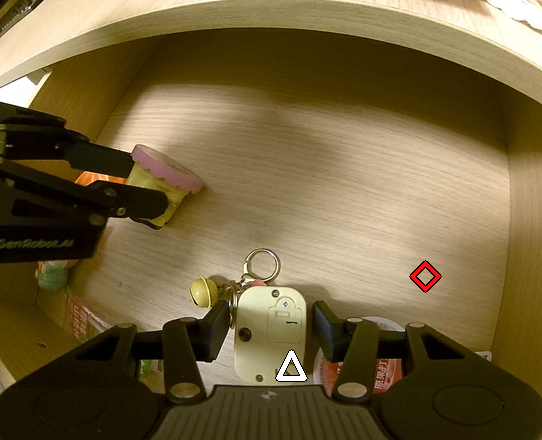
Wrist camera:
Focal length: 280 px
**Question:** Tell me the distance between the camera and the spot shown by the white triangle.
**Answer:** 0.116 m

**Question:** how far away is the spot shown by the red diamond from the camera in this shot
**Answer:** 0.140 m

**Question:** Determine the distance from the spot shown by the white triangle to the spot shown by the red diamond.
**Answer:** 0.086 m

